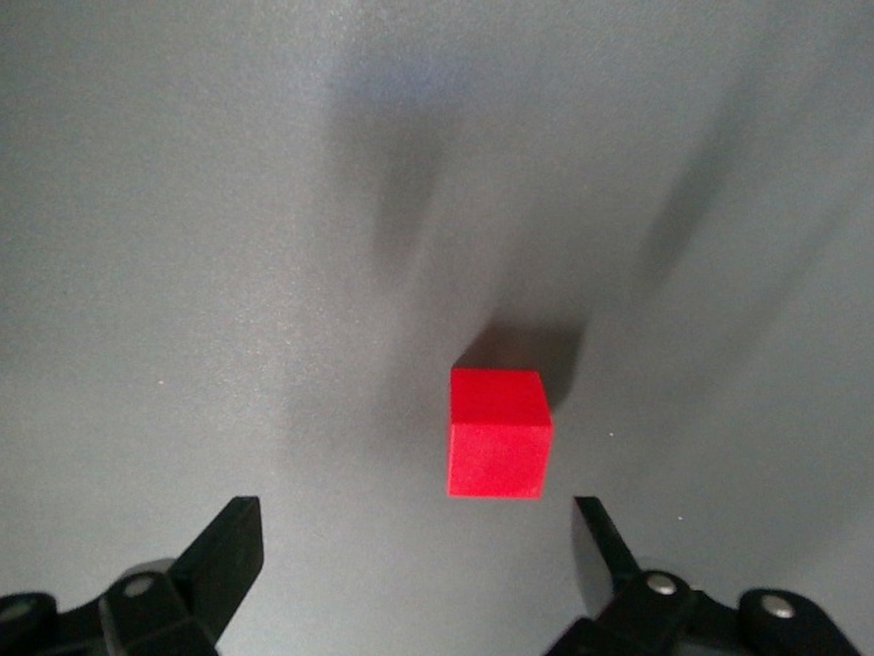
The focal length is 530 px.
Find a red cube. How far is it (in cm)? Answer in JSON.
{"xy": [500, 433], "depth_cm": 17.9}
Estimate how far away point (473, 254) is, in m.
0.186
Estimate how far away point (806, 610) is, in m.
0.093
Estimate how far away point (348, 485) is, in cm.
23.9
